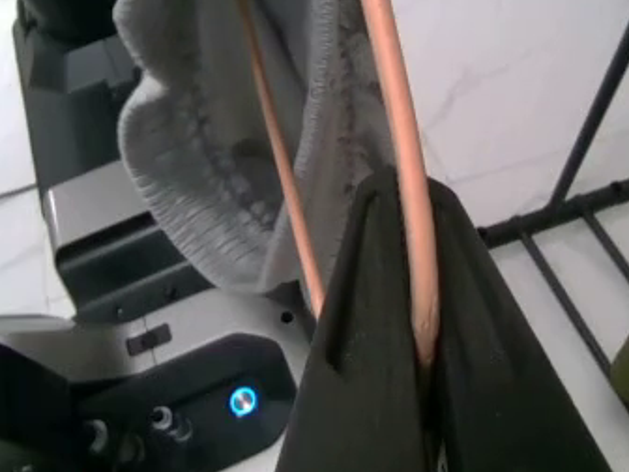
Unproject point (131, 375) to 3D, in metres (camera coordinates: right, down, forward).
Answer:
(-0.104, 0.080, 0.359)

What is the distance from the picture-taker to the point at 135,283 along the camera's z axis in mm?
405

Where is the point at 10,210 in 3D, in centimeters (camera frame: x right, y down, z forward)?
(-59.3, -5.2, 121.3)

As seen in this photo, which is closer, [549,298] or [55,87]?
[55,87]

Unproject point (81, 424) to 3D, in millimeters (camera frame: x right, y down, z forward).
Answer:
(-121, 97, 325)

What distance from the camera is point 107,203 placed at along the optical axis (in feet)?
1.327

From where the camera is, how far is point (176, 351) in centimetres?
36.3

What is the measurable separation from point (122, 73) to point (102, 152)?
7.0 centimetres

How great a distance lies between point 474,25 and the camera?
149.4 cm

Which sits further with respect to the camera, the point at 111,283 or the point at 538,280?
the point at 538,280

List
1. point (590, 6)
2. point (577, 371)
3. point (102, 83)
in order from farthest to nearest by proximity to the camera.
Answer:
point (590, 6) > point (577, 371) > point (102, 83)

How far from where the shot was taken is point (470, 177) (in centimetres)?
125.7

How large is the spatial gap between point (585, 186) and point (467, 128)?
28.2 cm

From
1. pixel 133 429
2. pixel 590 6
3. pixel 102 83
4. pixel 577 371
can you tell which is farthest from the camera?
pixel 590 6

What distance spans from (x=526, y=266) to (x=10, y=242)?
0.988m

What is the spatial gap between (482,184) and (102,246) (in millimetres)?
987

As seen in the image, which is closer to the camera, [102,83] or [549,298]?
[102,83]

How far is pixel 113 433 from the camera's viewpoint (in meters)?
0.335

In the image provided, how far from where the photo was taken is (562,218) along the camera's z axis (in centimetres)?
117.2

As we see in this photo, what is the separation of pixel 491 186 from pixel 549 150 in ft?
0.552

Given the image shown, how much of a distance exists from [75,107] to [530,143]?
42.26 inches

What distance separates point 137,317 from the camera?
1.276 ft

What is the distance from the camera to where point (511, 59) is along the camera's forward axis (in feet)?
4.675
